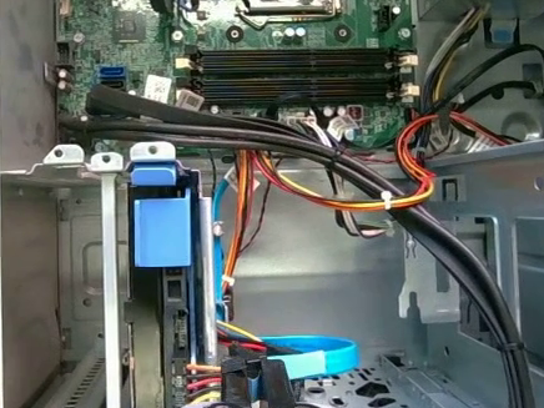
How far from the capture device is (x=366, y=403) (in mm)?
290

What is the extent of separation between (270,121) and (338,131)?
6.8cm

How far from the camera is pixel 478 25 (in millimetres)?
364

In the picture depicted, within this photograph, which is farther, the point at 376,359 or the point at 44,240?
the point at 376,359

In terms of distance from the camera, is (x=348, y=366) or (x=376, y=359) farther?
(x=376, y=359)

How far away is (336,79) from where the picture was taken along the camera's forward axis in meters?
0.34

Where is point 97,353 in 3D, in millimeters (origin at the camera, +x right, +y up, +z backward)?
(-115, -99, -321)

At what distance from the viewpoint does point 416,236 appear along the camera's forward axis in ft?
0.87

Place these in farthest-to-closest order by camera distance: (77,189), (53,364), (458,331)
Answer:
(77,189) > (458,331) > (53,364)

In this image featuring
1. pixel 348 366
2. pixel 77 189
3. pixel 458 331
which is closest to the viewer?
pixel 348 366

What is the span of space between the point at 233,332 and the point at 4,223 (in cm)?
12.5

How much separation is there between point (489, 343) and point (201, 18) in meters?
0.27

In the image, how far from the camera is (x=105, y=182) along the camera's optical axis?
7.40 inches

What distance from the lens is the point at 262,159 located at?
0.903 ft

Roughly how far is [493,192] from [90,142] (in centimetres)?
23.5

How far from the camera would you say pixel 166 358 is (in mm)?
191

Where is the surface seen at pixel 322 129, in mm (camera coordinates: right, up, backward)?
(33, 49, -326)

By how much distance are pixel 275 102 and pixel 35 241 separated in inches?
6.55

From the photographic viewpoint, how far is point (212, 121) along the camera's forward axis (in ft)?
0.86

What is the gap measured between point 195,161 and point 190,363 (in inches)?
6.13

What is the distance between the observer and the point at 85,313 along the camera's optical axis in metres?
0.33

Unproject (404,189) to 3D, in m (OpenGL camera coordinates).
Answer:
(0.086, 0.010, -0.331)

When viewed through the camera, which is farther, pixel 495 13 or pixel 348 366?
pixel 495 13
